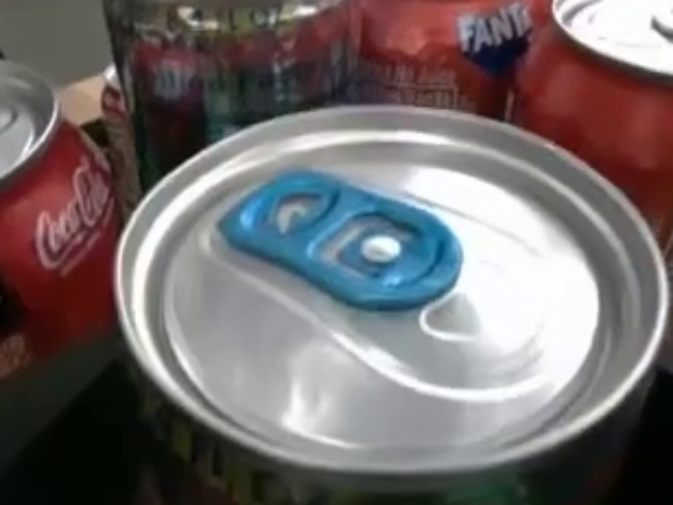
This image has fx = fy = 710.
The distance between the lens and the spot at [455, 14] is 16 cm.
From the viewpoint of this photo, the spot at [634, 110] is 13 cm away.
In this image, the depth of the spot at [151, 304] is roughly 8 cm.
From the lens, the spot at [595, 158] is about 13 cm away.
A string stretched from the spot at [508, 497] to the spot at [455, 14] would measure 12 cm.
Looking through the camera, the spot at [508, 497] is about 7 cm away.
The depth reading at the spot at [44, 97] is 12 cm.
